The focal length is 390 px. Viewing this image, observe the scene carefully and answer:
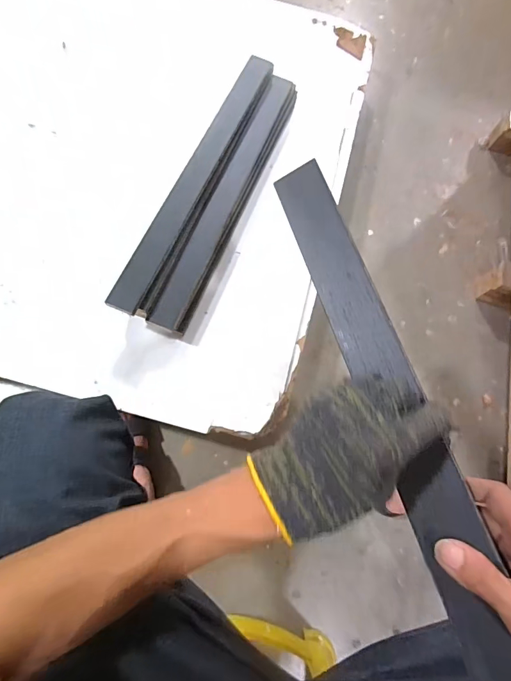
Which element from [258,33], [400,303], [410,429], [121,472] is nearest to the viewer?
[410,429]

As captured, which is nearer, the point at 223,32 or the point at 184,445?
the point at 184,445

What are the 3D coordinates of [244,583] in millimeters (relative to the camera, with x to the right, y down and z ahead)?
(-21, 461, 733)

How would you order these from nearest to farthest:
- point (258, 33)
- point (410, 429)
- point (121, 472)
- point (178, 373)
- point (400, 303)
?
1. point (410, 429)
2. point (121, 472)
3. point (178, 373)
4. point (400, 303)
5. point (258, 33)

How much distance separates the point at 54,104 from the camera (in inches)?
36.82

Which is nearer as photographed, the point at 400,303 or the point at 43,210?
the point at 43,210

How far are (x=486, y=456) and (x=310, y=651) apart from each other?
560 millimetres

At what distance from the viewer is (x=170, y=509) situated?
27.6 cm

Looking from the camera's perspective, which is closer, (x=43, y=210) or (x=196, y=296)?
(x=196, y=296)

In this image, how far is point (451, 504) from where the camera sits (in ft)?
0.95

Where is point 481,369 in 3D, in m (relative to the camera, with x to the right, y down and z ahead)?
(0.552, 0.071, 0.942)

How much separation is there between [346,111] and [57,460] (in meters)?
1.08

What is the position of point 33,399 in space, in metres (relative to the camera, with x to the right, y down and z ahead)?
(-0.199, 0.053, 0.347)

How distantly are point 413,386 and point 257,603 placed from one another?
2.052 ft

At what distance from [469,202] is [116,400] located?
43.69 inches

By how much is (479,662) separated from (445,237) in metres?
1.00

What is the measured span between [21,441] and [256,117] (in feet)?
2.72

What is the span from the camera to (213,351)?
2.510 feet

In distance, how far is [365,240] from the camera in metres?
1.05

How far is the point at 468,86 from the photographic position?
1.35 metres

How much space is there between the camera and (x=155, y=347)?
734mm

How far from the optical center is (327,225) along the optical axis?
1.228 ft

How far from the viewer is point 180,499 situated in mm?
280
